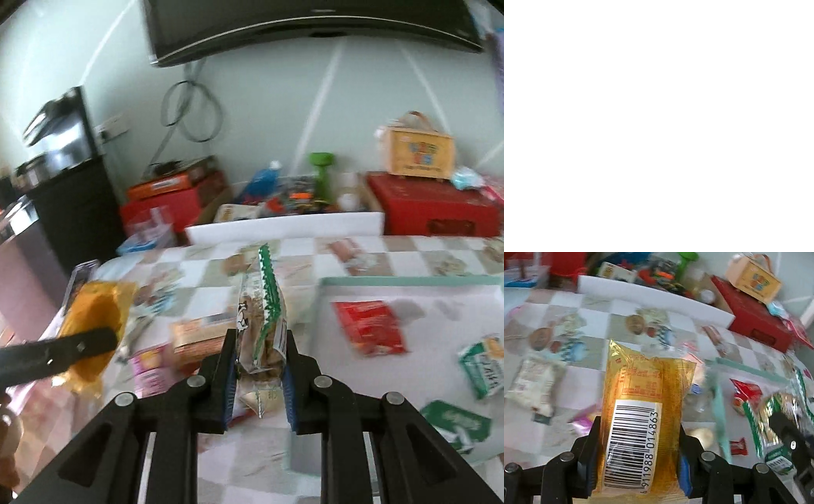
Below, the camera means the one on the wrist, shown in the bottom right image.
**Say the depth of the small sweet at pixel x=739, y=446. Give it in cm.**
24.9 cm

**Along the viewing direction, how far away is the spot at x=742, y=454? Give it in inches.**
9.8 in

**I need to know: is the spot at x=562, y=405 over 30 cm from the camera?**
no

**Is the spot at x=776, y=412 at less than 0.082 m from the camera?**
no

